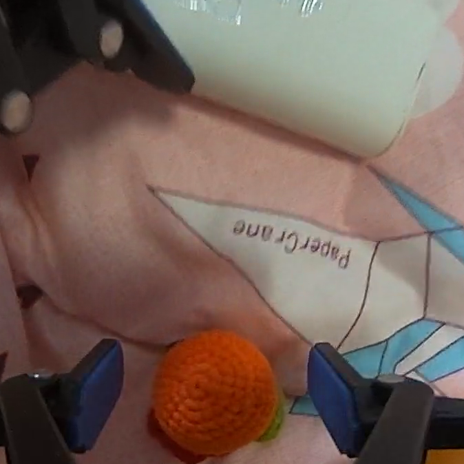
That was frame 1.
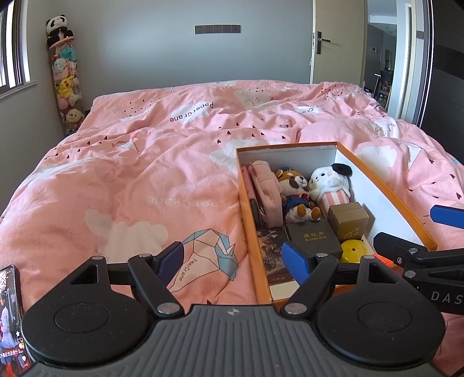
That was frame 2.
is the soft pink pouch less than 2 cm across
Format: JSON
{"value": false}

